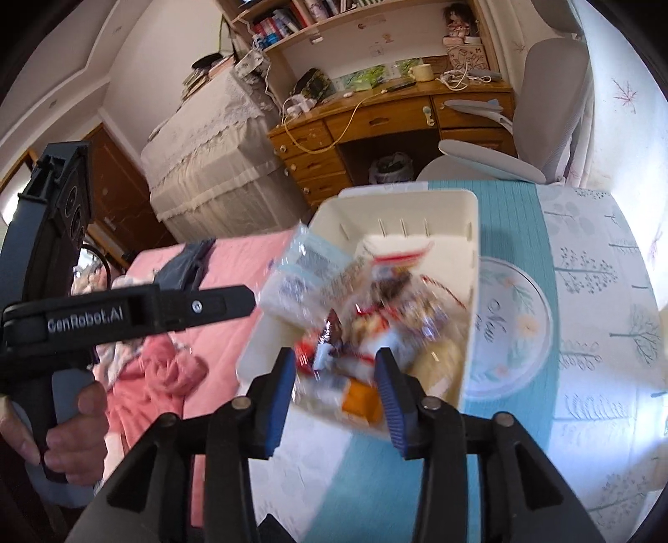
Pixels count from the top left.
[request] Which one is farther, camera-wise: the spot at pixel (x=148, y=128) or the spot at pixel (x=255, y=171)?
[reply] Looks like the spot at pixel (x=148, y=128).
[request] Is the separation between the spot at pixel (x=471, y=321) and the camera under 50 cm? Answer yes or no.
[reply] yes
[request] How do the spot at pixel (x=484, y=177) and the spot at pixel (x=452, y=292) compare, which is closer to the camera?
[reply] The spot at pixel (x=452, y=292) is nearer.
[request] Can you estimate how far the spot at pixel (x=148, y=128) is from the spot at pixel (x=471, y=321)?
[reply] Roughly 305.5 cm in a straight line.
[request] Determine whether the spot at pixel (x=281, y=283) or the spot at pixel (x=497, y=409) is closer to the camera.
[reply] The spot at pixel (x=497, y=409) is closer to the camera.
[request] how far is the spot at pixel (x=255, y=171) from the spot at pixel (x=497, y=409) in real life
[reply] It's about 143.3 cm.
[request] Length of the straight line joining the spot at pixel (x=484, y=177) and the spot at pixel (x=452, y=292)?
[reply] It comes to 32.1 cm.
